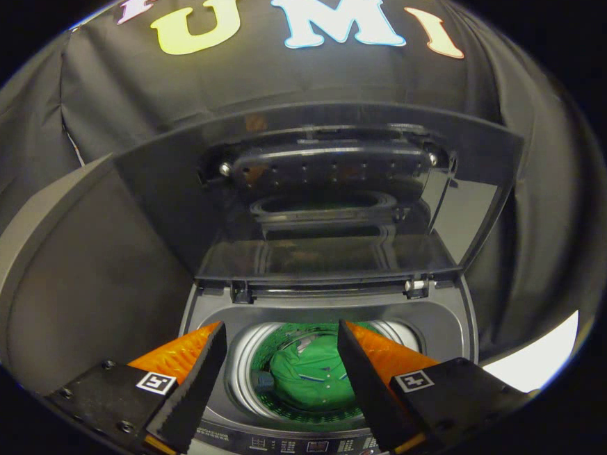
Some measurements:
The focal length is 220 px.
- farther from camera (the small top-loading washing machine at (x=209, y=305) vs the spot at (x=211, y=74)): The spot at (x=211, y=74).
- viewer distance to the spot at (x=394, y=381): 2.6 inches.
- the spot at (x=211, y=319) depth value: 10.2 inches.
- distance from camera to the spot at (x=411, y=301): 9.6 inches.
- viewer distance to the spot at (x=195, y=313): 10.3 inches.
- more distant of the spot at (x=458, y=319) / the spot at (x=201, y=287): The spot at (x=201, y=287).
